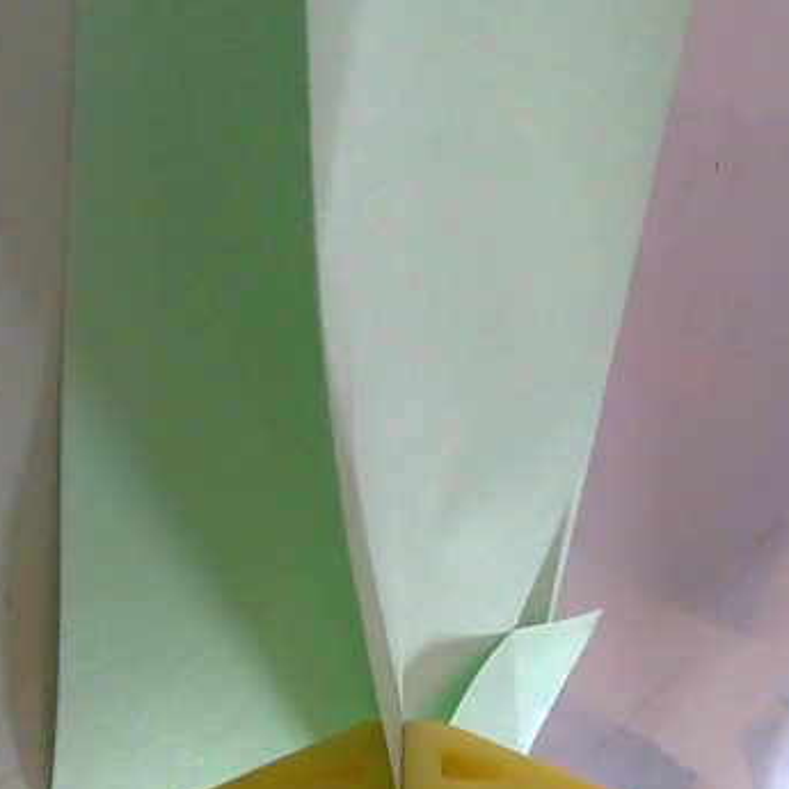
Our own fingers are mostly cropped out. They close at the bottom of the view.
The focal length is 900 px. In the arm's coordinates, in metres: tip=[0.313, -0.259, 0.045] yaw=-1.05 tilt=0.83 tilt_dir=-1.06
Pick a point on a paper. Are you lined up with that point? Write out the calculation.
Paper: pixel (511, 698)
Where the gripper would land, going straight down: (248, 662)
Offset right in the image ≈ 0.055 m
Offset up in the image ≈ -0.043 m
Image right, in the arm's axes = (cos(yaw), sin(yaw)) = (cos(-1.05), sin(-1.05)) = (0.498, -0.867)
Image up, in the arm's axes = (-sin(yaw), cos(yaw)) = (0.867, 0.498)
Move = offset right × image right + offset up × image up = 0.055 × (0.498, -0.867) + (-0.043) × (0.867, 0.498) = (-0.010, -0.069) m
Goal = tip + move = (0.313, -0.259) + (-0.010, -0.069) = (0.303, -0.328) m
Length of the move = √((-0.010)² + (-0.069)²) = 0.070 m
Lined up (within 0.02 m)? 0.070 ≥ 0.02, so no
